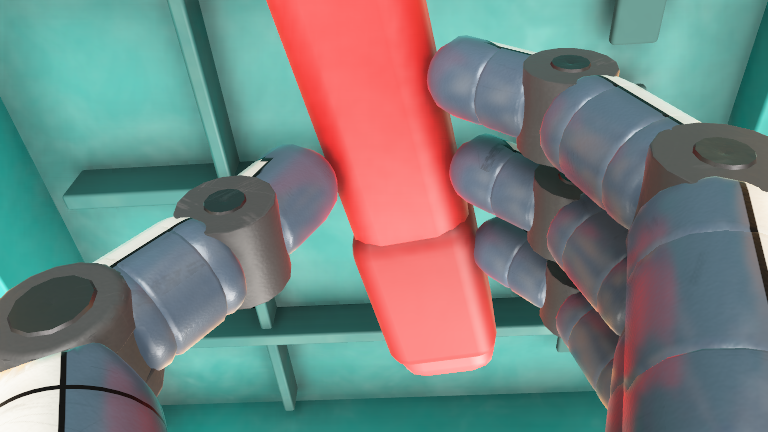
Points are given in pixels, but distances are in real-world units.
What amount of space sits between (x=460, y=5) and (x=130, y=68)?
0.172 m

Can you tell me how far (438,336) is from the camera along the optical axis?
0.160 m

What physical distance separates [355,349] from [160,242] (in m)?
0.349

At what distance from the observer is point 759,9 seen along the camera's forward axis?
28.1cm

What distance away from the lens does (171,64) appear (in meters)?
0.301

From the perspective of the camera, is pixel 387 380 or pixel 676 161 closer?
pixel 676 161

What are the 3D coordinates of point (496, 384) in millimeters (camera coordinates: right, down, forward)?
(89, 133, 461)

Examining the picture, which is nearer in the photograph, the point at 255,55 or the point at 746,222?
the point at 746,222

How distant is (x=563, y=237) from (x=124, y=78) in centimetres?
27.2

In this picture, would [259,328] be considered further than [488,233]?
Yes

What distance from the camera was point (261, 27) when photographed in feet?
0.946

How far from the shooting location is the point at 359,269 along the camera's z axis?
5.88 inches

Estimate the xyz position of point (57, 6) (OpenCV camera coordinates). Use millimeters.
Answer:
(-159, -102, 283)

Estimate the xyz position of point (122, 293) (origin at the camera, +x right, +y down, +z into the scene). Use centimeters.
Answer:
(-4.1, 1.2, 9.2)

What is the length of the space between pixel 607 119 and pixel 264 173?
0.219 feet

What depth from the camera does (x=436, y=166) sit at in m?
0.130

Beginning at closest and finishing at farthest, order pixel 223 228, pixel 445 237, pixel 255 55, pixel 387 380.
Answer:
pixel 223 228 → pixel 445 237 → pixel 255 55 → pixel 387 380

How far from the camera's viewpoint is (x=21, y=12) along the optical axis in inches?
11.22

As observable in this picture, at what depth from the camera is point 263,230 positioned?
108 millimetres

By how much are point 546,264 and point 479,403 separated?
0.363m

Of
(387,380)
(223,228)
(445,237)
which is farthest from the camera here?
(387,380)

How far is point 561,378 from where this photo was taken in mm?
456

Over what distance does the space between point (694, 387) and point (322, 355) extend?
1.344ft
